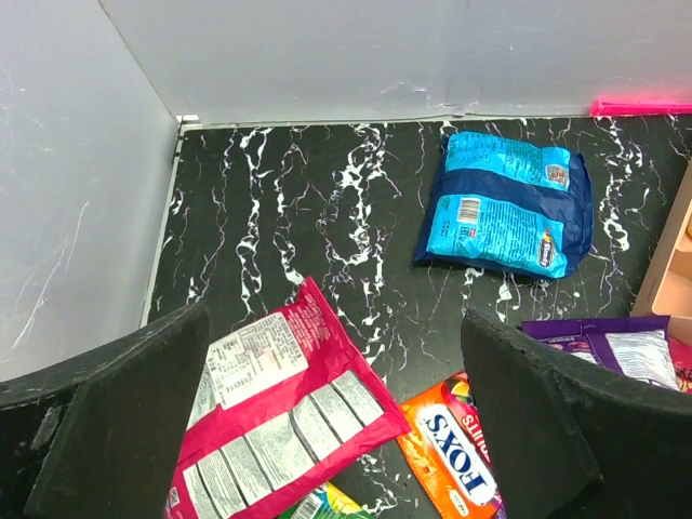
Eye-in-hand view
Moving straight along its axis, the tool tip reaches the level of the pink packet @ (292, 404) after 0.078 meters.
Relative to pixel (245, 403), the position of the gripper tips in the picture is higher.
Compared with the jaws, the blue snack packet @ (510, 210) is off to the right.
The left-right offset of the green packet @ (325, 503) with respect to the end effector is 0.010 meters left.
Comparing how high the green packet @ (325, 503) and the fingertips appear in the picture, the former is lower.
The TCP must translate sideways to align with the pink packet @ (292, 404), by 0.043 meters left.
